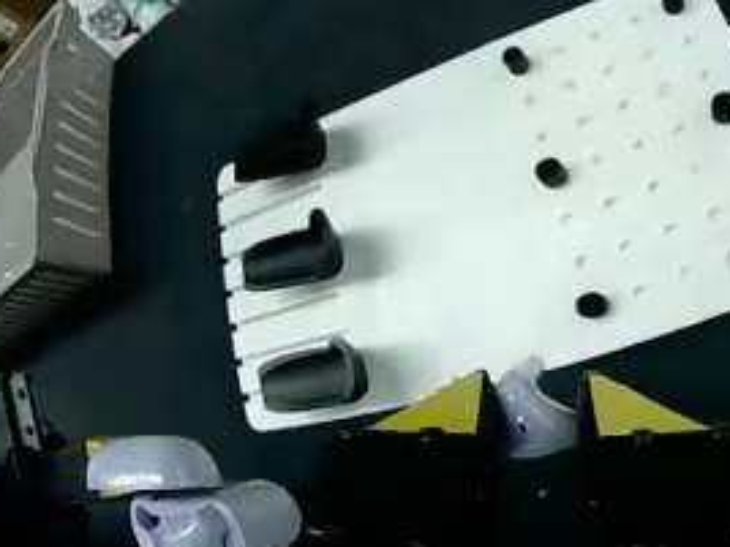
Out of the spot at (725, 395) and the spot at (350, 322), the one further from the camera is the spot at (350, 322).
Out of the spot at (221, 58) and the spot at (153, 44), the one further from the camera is the spot at (153, 44).
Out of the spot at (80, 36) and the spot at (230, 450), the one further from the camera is the spot at (80, 36).
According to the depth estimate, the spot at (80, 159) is 427mm from the camera.
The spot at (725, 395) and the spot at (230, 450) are 273mm apart.
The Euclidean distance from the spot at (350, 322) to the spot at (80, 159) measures 287mm.
